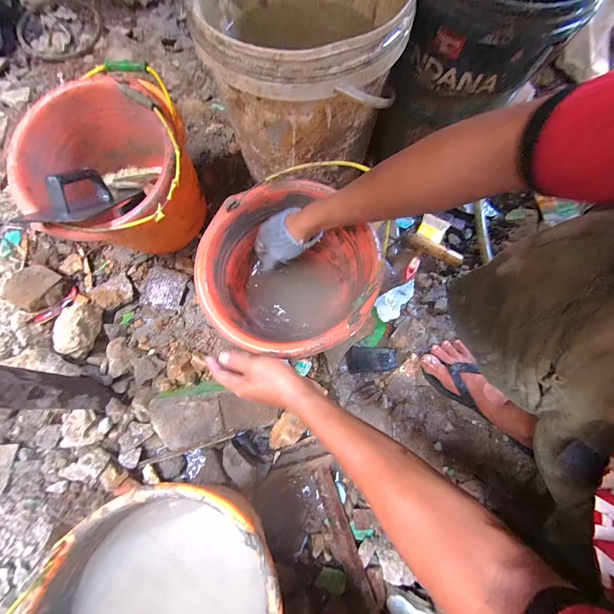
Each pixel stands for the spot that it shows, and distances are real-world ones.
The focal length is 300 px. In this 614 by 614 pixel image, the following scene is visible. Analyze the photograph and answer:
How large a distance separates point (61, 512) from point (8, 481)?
115 millimetres

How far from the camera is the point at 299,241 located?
46.1 centimetres

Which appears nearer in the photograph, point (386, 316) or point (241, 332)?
point (241, 332)

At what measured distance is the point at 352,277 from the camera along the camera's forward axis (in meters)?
0.56

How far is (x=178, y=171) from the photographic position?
1.510 ft

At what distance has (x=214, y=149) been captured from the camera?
31.01 inches

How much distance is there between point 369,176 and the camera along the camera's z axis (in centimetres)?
37.0

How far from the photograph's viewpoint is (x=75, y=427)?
0.58 meters

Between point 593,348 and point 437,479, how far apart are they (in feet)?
0.58

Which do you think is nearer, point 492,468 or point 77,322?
point 492,468

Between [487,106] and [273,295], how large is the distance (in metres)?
0.55

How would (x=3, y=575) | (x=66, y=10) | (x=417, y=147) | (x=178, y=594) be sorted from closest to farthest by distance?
(x=417, y=147) → (x=178, y=594) → (x=3, y=575) → (x=66, y=10)

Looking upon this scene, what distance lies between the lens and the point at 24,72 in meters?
0.88

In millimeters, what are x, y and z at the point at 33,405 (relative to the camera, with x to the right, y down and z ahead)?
(-420, 152, 467)

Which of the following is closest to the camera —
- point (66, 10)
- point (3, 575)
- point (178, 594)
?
point (178, 594)

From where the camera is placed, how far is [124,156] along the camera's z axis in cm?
65.4

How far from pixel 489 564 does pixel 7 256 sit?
1.00 metres

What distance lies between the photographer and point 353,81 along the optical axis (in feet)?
1.32

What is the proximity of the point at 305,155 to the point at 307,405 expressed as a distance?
1.369ft

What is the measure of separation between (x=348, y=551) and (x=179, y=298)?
58.7cm

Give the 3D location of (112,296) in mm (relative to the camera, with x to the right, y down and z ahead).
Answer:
(-428, -23, 668)

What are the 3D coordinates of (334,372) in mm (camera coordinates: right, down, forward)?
(57, 138, 636)

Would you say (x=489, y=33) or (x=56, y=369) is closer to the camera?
(x=489, y=33)
